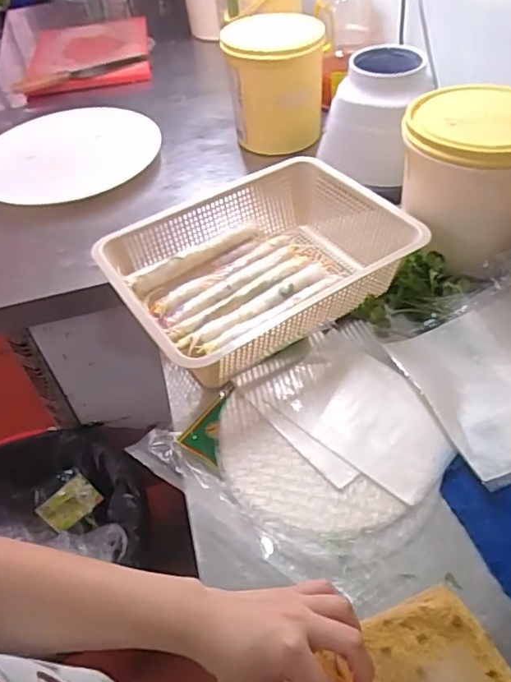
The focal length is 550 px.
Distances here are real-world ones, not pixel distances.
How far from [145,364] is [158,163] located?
37.2cm

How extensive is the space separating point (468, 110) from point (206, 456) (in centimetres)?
49.4

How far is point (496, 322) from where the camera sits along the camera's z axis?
630 mm

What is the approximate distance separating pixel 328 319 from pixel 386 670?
0.34 meters

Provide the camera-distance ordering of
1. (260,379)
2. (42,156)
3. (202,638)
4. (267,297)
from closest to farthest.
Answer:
(202,638), (260,379), (267,297), (42,156)

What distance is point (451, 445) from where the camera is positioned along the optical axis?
53.5cm

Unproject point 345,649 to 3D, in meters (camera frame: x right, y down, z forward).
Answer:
(0.062, 0.211, 0.379)

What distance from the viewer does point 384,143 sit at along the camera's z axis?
813mm

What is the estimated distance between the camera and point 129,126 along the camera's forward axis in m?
1.04

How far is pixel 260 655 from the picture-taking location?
1.220ft

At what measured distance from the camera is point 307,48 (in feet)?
2.82

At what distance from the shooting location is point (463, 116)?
62.9 centimetres

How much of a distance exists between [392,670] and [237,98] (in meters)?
0.90

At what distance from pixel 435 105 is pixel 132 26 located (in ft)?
3.18

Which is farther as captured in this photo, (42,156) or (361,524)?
(42,156)

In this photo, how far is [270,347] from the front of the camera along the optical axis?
602 millimetres

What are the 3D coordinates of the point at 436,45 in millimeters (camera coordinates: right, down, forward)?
(313, -511, 937)

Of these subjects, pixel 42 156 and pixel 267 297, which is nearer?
pixel 267 297

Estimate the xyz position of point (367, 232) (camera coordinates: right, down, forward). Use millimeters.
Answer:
(152, -148, 741)

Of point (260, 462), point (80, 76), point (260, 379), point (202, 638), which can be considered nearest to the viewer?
point (202, 638)

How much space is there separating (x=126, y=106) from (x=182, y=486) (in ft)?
2.76

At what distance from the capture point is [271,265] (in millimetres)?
717

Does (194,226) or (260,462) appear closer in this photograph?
(260,462)
